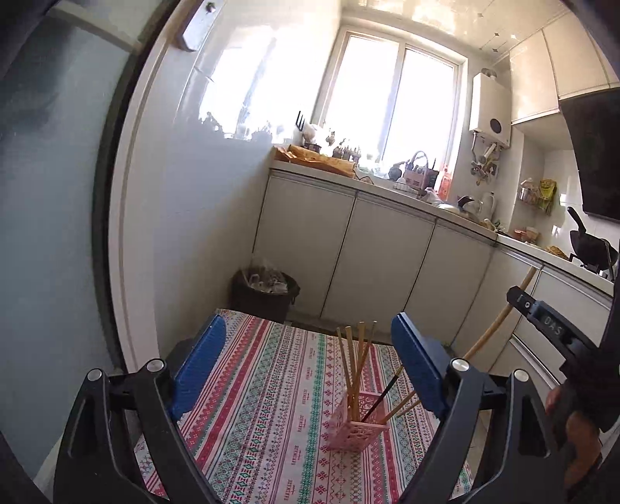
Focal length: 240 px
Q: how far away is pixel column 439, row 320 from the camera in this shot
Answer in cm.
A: 113.9 cm
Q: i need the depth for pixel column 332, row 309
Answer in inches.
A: 46.2 in
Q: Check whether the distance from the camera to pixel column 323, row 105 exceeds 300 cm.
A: nope
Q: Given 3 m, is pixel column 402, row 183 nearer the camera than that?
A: yep
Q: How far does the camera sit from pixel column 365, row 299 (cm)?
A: 114.2 cm
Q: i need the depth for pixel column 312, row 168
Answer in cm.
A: 101.2 cm
